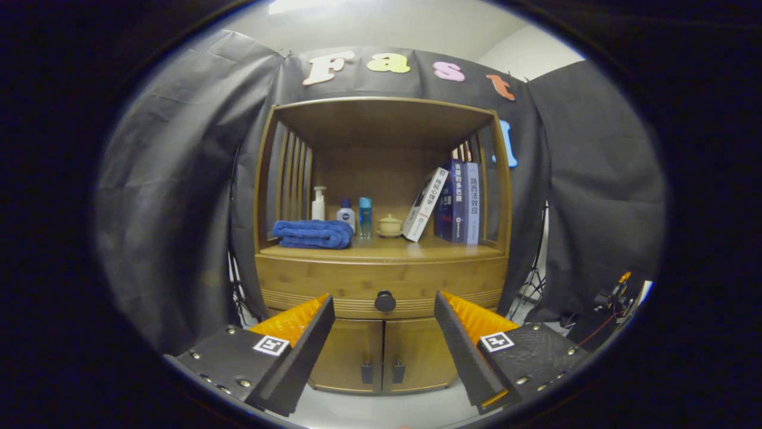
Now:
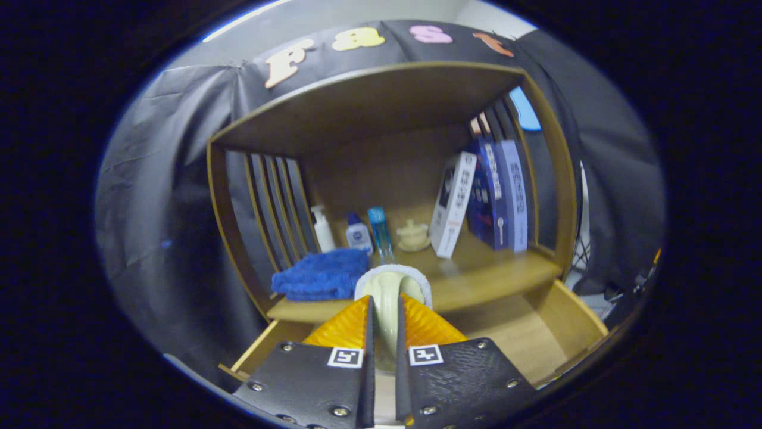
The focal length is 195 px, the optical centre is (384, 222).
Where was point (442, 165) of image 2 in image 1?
[422, 178]
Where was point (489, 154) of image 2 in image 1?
[457, 170]
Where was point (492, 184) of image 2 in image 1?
[456, 191]
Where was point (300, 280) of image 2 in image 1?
[301, 227]
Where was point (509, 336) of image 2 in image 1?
hidden
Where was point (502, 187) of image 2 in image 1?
[462, 195]
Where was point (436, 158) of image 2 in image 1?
[420, 173]
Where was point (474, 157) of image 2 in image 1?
[446, 171]
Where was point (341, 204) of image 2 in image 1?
[338, 190]
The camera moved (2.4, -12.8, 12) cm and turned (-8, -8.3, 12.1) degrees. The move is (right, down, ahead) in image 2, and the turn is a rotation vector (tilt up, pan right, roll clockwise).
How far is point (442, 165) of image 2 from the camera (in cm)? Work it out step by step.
In image 1: (422, 178)
Lens distortion: too large to triangulate
Depth by eye ≈ 51.8 cm
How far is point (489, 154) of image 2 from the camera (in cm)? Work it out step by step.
In image 1: (457, 170)
Lens distortion: too large to triangulate
Depth by eye ≈ 31.9 cm
